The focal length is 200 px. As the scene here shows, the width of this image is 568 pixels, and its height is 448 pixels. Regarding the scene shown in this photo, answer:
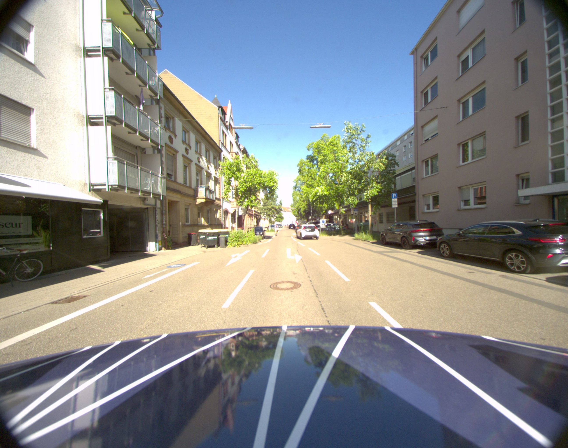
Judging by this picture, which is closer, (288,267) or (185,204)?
(288,267)

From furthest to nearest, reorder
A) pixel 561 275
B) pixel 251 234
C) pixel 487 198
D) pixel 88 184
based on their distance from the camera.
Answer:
pixel 251 234, pixel 487 198, pixel 88 184, pixel 561 275

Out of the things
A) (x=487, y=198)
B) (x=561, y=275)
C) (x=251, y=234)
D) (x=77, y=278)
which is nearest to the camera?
(x=561, y=275)

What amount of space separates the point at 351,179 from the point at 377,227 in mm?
13702

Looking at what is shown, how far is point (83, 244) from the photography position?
8.07m

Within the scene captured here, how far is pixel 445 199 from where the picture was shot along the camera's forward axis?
13.8 meters

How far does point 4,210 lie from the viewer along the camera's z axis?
6962 millimetres

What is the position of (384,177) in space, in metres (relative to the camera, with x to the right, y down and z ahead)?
(8.81, -4.37, 17.74)

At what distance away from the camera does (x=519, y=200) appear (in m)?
9.49

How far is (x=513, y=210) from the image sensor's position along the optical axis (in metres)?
9.64

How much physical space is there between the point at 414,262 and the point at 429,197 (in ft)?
33.3

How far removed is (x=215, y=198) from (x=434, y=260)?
719 inches

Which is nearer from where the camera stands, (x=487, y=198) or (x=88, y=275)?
(x=88, y=275)

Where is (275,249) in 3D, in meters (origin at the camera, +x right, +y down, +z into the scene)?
(-0.67, 1.57, 13.63)

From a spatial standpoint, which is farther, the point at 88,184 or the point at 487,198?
the point at 487,198

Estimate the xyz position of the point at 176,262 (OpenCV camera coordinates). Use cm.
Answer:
(-547, 183, 1002)

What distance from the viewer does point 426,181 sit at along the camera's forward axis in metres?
15.6

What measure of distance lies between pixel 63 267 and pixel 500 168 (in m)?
19.7

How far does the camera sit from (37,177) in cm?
661

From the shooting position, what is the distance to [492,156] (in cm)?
1055

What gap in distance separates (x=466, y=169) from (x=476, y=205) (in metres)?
2.95

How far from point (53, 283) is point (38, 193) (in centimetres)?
284

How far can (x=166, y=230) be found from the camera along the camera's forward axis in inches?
529
